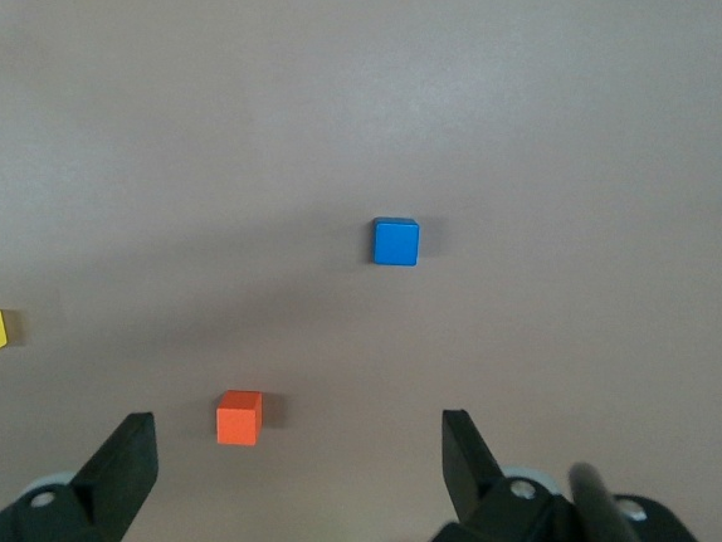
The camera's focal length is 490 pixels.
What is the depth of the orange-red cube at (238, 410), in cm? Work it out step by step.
Physical size ≈ 6.5 cm
Endpoints: (238, 391), (238, 444)
Size in the image = 444 - 391 = 53 px
Depth = focal length × physical size / size in the image = 490 × 6.5 / 53 = 60.1 cm
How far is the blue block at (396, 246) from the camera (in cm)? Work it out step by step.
Physical size ≈ 5.4 cm
Endpoints: (396, 218), (396, 264)
Size in the image = 264 - 218 = 46 px
Depth = focal length × physical size / size in the image = 490 × 5.4 / 46 = 57.5 cm
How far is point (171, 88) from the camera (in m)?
0.59
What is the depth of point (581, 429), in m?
0.65
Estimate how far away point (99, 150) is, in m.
0.61
